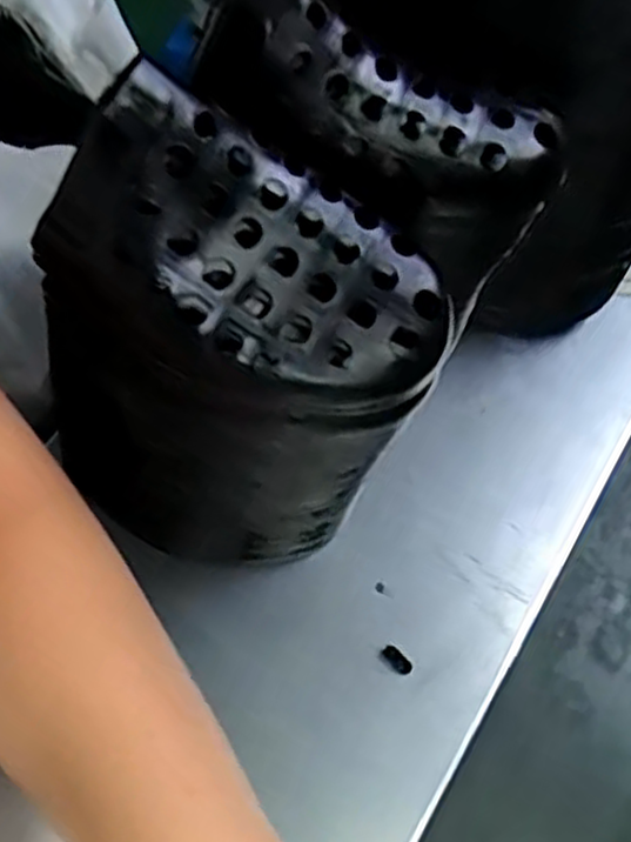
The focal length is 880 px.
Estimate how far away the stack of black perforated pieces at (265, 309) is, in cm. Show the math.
Edges: (43, 215), (385, 447)
Real size ≈ 15.4 cm
Apparent size = √((385 - 43)² + (447 - 215)²) = 413 px
Depth = focal length · real size / apparent size = 880 · 15.4 / 413 = 32.8 cm
